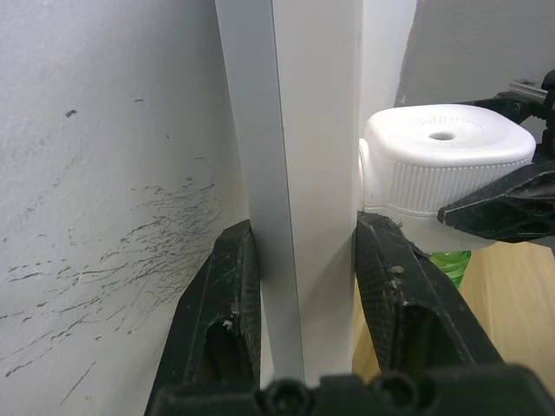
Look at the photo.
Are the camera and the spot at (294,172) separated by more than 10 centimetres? No.
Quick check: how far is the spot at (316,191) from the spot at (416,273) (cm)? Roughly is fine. About 3 centimetres.
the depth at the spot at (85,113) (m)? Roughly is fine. About 0.07 metres.
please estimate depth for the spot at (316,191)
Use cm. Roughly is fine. About 8 centimetres.
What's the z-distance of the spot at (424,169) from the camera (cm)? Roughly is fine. About 10 centimetres.
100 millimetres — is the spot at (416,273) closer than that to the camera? Yes.
